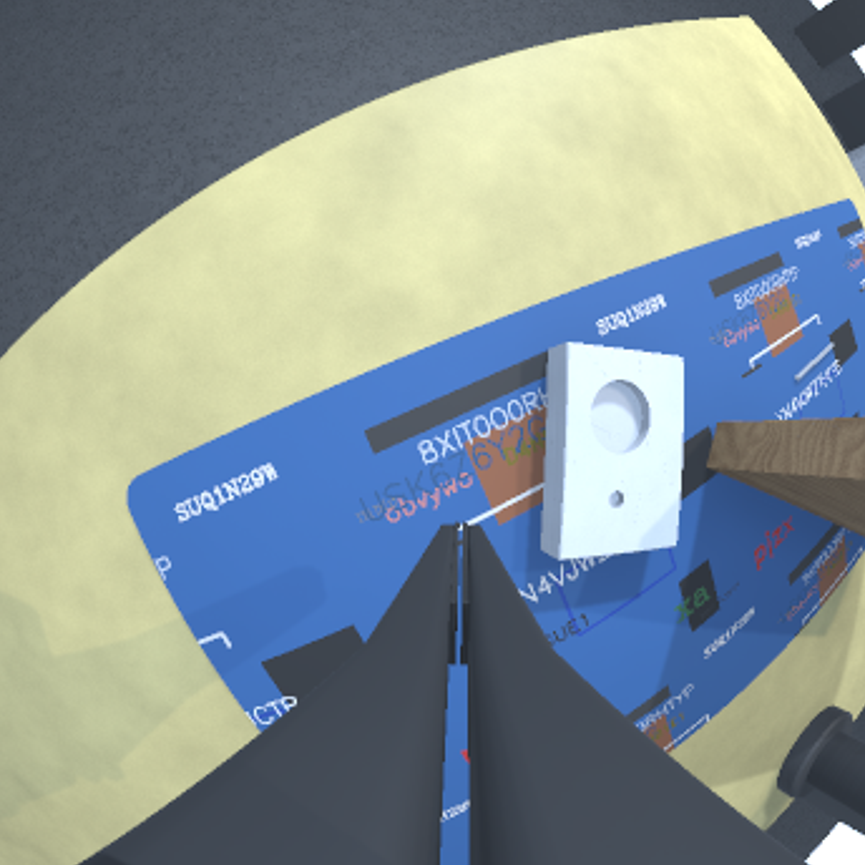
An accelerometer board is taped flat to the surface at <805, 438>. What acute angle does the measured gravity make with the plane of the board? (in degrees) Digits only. 0
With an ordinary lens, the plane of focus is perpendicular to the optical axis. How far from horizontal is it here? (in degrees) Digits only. 11
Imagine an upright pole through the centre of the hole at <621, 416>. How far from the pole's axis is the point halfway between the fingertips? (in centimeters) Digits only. 8.3
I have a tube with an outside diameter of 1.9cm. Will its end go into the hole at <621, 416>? yep
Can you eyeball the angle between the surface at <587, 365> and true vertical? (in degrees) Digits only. 90
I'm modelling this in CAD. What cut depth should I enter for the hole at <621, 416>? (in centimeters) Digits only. 0.6
